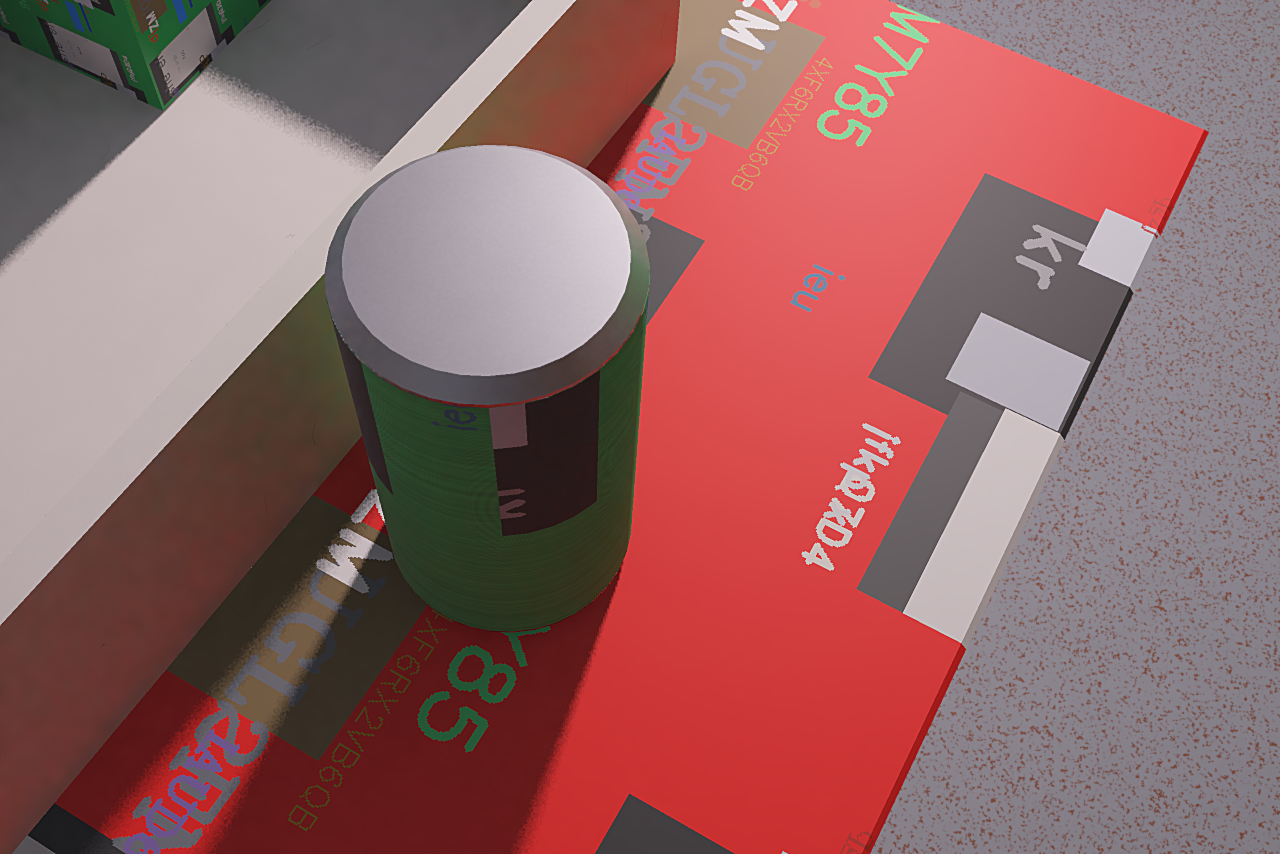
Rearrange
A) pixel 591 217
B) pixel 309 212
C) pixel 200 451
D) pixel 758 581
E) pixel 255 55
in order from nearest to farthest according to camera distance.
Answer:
pixel 591 217 < pixel 200 451 < pixel 758 581 < pixel 309 212 < pixel 255 55

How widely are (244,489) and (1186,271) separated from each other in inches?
45.85

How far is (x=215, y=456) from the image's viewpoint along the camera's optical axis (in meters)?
0.331

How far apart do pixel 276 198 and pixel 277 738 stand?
17.4 cm

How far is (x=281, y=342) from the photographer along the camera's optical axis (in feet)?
1.092

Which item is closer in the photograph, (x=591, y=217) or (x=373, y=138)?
(x=591, y=217)

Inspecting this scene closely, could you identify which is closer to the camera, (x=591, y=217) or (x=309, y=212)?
(x=591, y=217)

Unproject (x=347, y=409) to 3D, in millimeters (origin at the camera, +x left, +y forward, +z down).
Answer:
(80, 382, -5)

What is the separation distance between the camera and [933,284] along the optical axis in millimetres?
434

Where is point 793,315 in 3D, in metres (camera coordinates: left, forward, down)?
(-0.047, 0.426, -0.034)

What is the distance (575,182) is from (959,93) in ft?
0.757

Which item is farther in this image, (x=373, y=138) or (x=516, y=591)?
(x=373, y=138)

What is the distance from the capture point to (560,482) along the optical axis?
0.302 m

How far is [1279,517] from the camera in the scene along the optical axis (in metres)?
1.192

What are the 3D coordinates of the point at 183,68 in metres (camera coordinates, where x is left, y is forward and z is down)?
(0.149, 0.453, -0.117)

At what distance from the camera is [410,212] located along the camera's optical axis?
286mm

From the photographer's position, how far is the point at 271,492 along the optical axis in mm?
366

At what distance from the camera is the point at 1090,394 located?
4.097 feet

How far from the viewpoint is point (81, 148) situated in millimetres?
445

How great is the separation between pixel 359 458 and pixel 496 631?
6.8 centimetres

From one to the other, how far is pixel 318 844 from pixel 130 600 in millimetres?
75

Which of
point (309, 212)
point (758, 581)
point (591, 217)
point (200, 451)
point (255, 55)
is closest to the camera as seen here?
point (591, 217)
